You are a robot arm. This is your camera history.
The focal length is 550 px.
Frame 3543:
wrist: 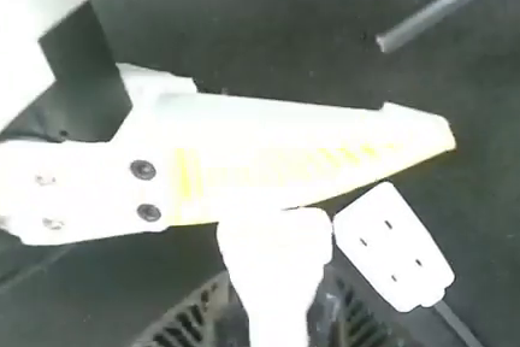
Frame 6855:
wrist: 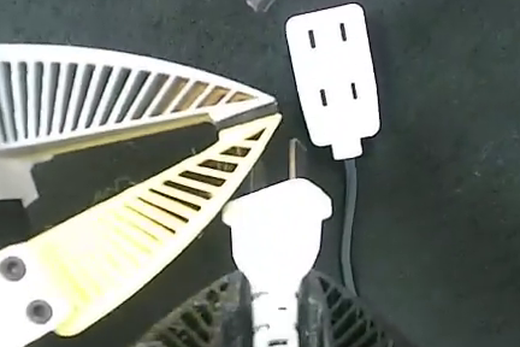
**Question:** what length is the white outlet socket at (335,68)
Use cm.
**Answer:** Around 5.6 cm.

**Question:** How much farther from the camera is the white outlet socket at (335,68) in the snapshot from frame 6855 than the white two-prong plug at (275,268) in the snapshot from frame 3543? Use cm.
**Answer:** 8.9 cm.

